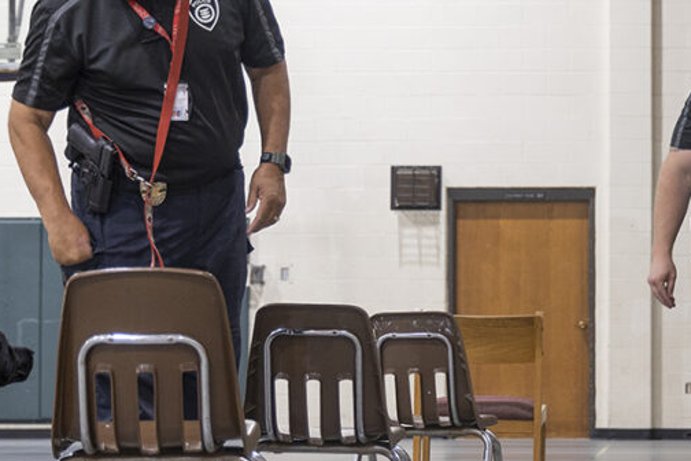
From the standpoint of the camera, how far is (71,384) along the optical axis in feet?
21.0

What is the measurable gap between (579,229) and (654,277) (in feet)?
53.3

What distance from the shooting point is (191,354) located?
624cm

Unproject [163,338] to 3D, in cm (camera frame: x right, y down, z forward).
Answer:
(-36, 21, 616)

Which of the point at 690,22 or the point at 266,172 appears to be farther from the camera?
the point at 690,22

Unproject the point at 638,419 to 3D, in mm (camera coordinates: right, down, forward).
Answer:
(2370, 1527, 25338)

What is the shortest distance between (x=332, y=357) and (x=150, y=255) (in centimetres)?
57

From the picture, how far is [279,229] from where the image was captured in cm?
2576

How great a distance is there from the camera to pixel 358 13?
1021 inches

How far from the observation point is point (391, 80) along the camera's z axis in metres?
25.8

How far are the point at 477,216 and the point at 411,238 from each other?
58cm

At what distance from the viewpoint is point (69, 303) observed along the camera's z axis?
628cm

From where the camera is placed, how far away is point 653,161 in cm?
2564

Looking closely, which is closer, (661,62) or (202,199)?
(202,199)

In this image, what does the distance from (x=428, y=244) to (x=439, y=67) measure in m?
1.46

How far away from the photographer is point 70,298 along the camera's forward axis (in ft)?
20.7

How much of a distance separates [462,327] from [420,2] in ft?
44.1

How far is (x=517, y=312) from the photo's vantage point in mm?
26144

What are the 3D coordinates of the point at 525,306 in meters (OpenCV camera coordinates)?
(1.49, 0.63, 25.94)

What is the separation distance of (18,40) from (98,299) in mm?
17013

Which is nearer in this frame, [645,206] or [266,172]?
[266,172]
